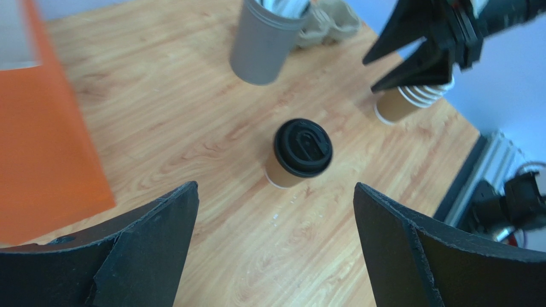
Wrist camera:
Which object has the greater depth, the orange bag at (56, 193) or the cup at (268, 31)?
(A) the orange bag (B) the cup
B
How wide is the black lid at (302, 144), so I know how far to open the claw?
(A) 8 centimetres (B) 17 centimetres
A
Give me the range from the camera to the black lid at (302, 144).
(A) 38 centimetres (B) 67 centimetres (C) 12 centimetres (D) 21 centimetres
A
